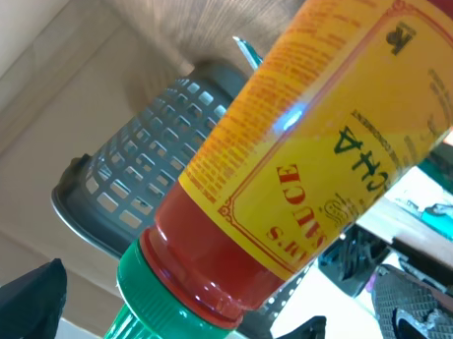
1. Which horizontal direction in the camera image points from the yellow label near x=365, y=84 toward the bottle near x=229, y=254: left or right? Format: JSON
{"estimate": "left"}
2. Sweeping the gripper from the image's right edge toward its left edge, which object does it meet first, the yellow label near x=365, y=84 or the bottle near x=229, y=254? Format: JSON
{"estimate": "the yellow label"}
